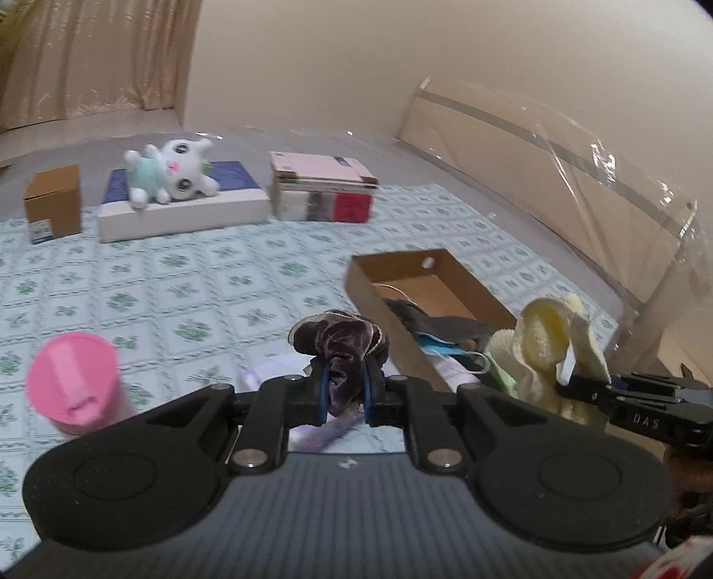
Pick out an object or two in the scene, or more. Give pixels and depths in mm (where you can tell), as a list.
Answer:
- small brown carton (54, 205)
- dark purple velvet scrunchie (341, 345): 139 mm
- open cardboard box (370, 285): 482 mm
- plush cat (172, 172): 533 mm
- flat white box (187, 214): 578 mm
- yellow towel (553, 339): 201 mm

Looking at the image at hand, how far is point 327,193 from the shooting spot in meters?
0.723

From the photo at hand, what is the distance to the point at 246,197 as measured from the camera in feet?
2.114

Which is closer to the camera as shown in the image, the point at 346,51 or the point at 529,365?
the point at 529,365

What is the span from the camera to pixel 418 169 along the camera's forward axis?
134.8cm

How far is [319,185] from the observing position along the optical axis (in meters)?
0.706

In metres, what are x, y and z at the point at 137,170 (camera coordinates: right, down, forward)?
(-0.390, -0.206, 0.503)

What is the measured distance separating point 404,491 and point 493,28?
6.279ft

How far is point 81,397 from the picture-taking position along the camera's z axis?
16.6 cm

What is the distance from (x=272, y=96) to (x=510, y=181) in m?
1.139

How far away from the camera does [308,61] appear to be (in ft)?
4.224

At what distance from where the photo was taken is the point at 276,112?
137.6cm

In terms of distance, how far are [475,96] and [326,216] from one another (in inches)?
47.84

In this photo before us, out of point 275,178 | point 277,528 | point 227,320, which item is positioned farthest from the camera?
point 275,178

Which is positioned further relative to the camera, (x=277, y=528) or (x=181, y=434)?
(x=181, y=434)

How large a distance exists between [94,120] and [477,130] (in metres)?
2.040

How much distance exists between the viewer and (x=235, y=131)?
125.3 cm

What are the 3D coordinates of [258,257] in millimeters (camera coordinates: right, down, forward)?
(-161, -44, 582)
